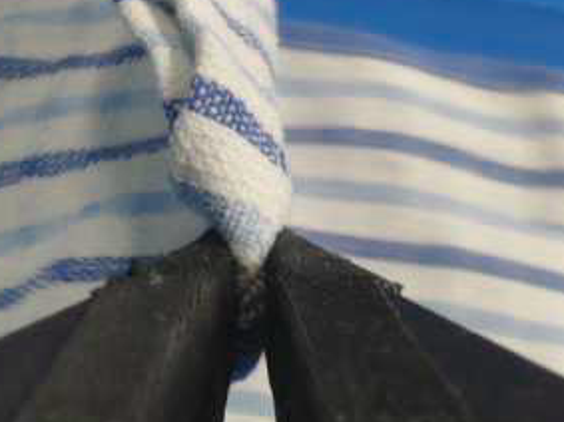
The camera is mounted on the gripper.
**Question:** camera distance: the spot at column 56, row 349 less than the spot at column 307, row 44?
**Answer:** Yes

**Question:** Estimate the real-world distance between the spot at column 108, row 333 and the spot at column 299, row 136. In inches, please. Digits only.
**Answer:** 7.4

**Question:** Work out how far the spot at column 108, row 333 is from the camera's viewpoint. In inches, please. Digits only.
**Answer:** 4.5

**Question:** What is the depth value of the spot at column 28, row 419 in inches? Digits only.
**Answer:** 3.7

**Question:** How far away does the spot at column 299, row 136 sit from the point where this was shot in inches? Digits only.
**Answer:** 11.8

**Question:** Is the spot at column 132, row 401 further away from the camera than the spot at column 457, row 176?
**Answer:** No

